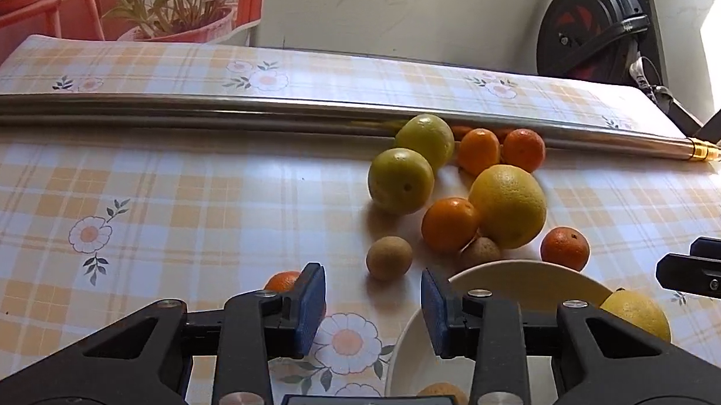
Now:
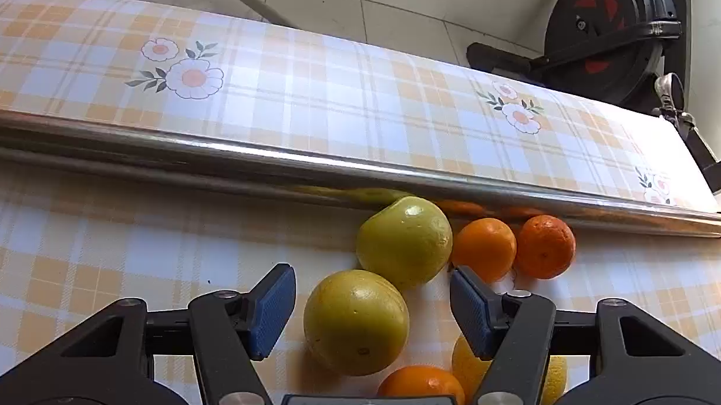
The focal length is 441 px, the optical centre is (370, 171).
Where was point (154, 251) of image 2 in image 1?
[263, 165]
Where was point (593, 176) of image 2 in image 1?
[562, 119]
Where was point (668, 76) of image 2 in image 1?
[639, 60]
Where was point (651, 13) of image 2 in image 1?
[620, 13]
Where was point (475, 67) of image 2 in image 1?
hidden
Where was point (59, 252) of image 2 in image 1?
[197, 171]
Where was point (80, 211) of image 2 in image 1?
[209, 149]
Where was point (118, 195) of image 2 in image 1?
[233, 140]
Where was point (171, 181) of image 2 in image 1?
[270, 126]
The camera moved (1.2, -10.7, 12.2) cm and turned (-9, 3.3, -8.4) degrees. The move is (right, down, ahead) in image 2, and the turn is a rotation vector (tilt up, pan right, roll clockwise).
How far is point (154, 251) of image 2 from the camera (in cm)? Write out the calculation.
Match in image 1: (263, 165)
Lens distortion: too large to triangulate
Depth ~ 19.5 cm
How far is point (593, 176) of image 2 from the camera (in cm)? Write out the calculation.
Match in image 1: (562, 119)
Lens distortion: too large to triangulate
Depth ~ 36.1 cm
